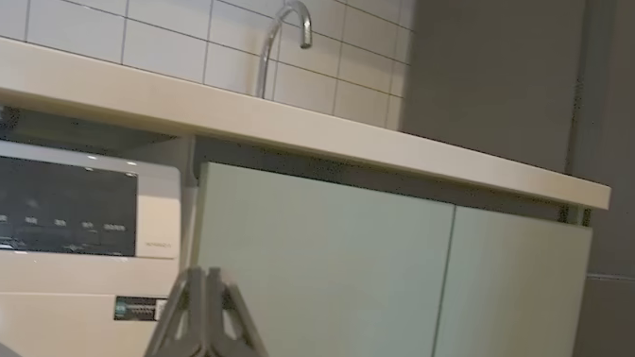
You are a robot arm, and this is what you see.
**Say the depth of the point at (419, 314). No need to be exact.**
0.66 m

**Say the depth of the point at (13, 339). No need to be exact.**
0.34 m

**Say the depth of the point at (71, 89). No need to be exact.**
0.39 m

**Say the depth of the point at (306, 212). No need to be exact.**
0.55 m

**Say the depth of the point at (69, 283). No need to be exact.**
0.38 m

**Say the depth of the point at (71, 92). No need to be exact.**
0.39 m

